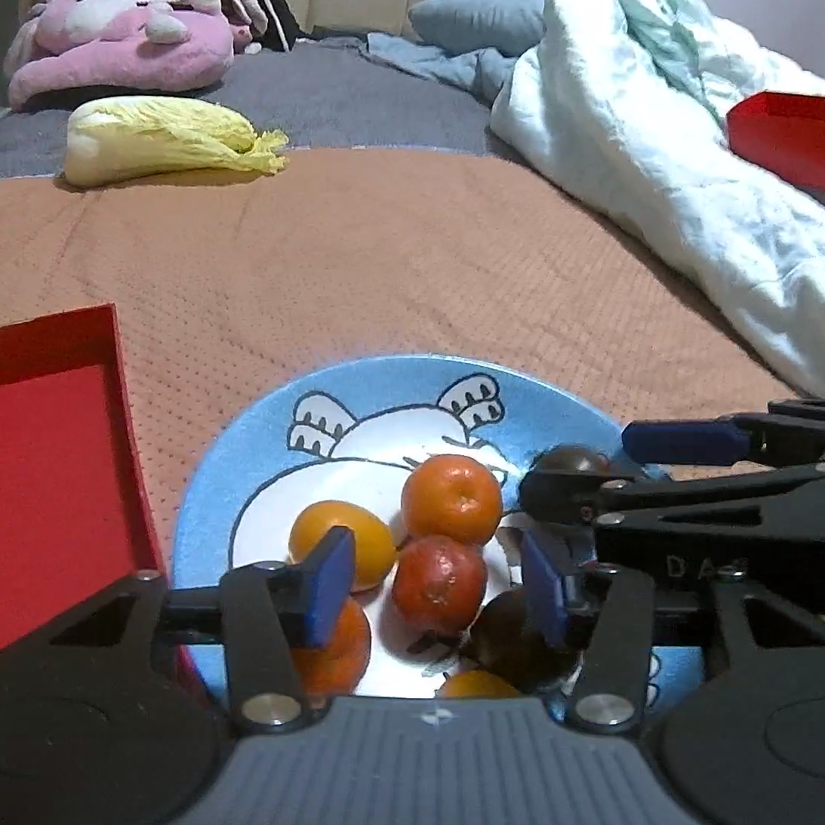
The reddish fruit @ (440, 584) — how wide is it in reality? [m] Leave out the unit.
0.030
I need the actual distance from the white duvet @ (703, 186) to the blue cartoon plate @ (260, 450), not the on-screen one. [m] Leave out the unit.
0.411
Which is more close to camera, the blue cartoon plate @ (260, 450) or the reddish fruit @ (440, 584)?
reddish fruit
